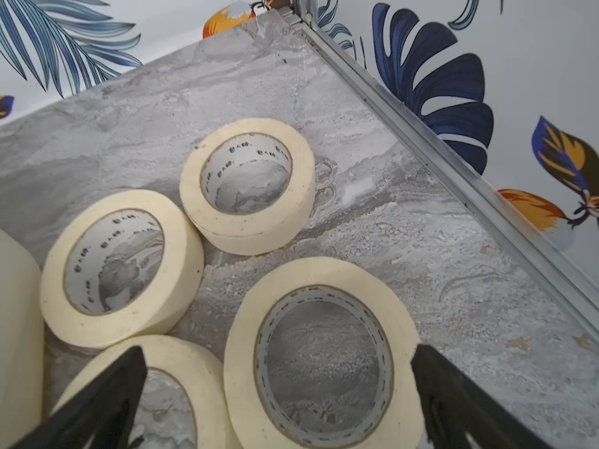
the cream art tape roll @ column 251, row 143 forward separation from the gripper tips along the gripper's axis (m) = 0.202
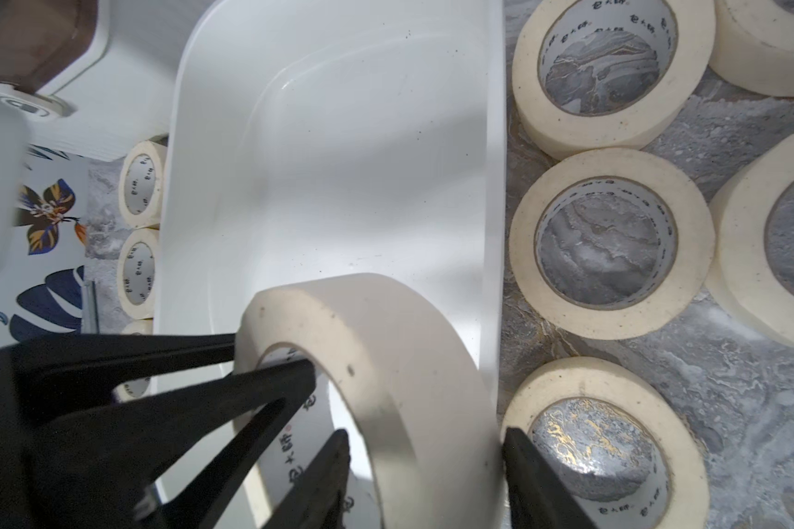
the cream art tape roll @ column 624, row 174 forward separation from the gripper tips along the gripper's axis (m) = 0.139
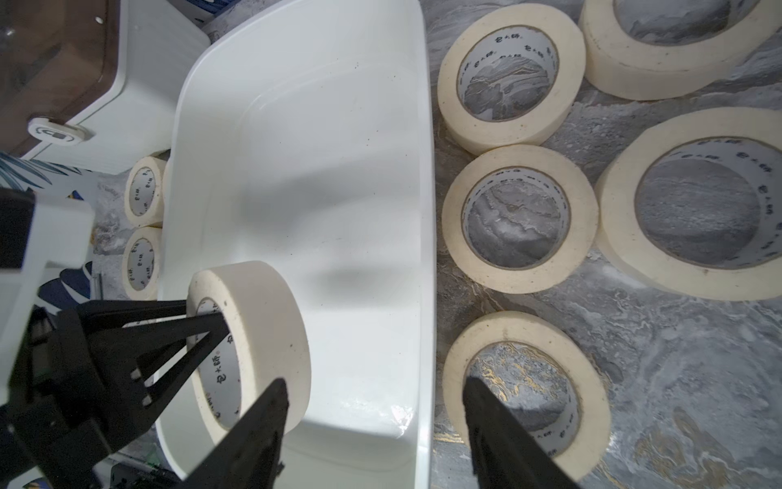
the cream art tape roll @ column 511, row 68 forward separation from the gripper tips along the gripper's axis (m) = 0.249
